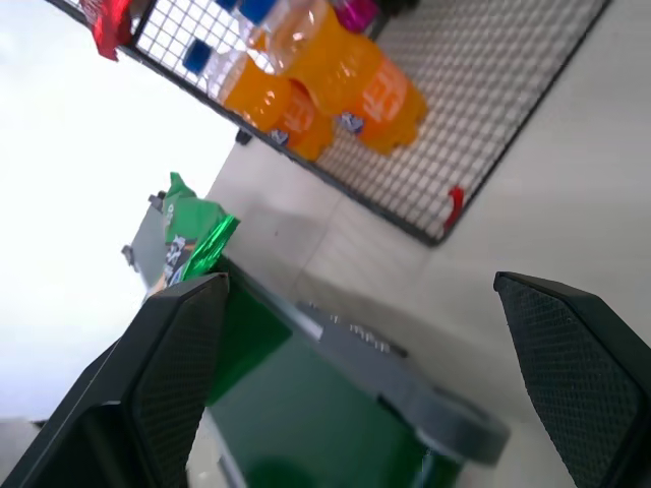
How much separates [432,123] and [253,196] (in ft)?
0.939

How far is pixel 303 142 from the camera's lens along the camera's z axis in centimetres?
41.6

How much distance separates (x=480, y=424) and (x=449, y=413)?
13mm

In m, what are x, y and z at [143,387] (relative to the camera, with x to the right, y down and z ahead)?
(-0.027, 0.021, 0.061)

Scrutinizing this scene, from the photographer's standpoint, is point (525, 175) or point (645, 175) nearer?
point (645, 175)

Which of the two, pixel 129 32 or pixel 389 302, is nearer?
pixel 129 32

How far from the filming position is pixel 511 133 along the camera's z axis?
250 millimetres

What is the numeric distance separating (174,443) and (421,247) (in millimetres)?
224

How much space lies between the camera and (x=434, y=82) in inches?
13.18

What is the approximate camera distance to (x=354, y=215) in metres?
0.351

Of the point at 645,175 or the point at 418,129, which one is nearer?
the point at 645,175

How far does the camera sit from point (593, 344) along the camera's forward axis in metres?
0.066

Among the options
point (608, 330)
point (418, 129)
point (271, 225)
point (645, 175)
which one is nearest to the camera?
point (608, 330)

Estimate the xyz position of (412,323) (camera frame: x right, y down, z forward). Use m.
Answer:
(0.055, 0.047, 0.250)

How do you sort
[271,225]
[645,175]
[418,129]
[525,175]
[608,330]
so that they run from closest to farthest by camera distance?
[608,330], [645,175], [525,175], [418,129], [271,225]

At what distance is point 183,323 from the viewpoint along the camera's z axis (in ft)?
0.244

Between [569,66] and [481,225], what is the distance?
108 mm

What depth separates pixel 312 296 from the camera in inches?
13.72

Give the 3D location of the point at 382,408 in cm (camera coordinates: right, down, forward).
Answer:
(2.4, 6.4, 15.9)

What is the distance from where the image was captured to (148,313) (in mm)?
74

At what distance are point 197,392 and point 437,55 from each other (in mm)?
354

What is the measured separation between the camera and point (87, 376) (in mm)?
63

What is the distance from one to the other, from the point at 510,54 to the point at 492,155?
8.5 centimetres
